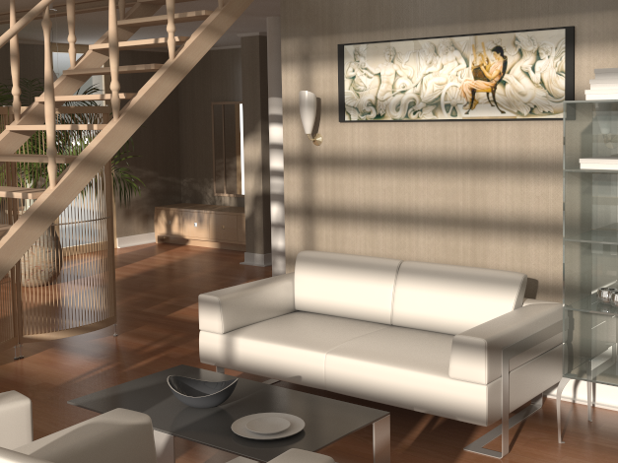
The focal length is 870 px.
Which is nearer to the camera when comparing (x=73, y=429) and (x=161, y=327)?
(x=73, y=429)

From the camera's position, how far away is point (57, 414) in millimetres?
4706

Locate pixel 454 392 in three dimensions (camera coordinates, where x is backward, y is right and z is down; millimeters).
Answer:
(-3918, 648, 713)

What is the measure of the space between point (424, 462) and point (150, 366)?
7.18 ft

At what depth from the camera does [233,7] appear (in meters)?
5.35

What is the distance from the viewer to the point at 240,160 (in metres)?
10.6

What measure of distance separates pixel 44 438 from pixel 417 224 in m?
2.98

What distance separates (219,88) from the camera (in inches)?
421

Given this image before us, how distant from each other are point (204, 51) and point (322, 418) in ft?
8.15

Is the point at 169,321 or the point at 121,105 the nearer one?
the point at 169,321

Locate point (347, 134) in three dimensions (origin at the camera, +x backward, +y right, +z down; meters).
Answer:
(-5.48, 0.24, -0.61)

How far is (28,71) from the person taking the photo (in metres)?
9.42

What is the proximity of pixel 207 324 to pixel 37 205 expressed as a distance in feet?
3.68

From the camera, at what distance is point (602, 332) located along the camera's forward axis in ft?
14.2

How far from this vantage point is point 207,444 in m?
3.42

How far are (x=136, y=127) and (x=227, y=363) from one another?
1385 mm

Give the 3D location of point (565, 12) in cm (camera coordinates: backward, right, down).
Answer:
(-452, 135, -115)

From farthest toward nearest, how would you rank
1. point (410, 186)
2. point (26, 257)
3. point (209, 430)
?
point (26, 257) → point (410, 186) → point (209, 430)

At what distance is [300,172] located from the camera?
5.76m

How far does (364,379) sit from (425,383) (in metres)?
0.34

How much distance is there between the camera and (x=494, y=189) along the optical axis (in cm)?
490

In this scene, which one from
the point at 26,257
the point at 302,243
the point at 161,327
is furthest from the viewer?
the point at 26,257
